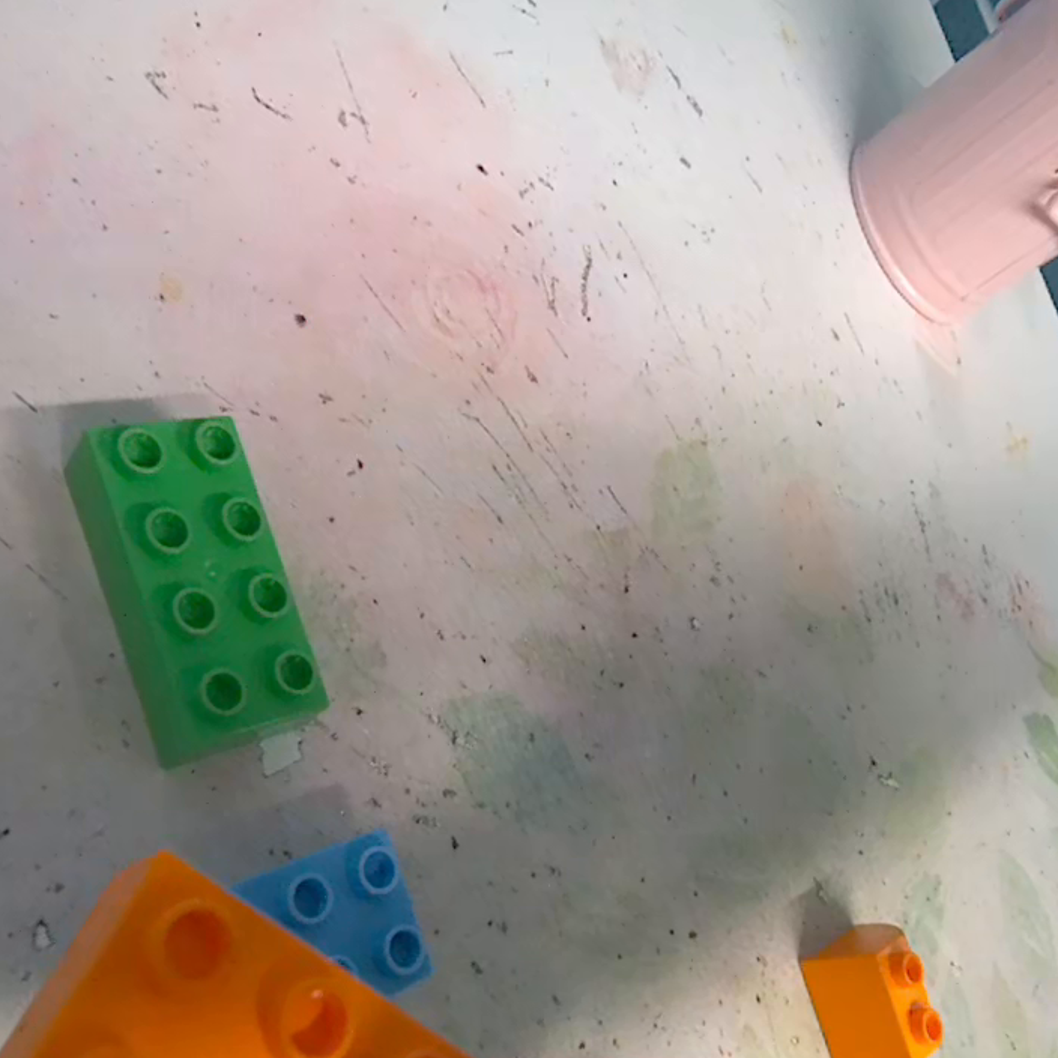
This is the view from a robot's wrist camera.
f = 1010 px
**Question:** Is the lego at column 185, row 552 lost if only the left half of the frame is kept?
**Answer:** No.

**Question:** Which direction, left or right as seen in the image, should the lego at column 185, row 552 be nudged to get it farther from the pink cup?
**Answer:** Left.

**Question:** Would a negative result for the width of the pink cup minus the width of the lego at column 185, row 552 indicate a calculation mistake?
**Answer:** Yes.

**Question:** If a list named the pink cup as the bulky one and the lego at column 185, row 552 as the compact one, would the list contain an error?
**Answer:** No.

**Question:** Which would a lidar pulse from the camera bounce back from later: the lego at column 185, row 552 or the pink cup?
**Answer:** The pink cup.

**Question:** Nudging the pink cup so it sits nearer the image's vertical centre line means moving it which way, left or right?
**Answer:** Left.

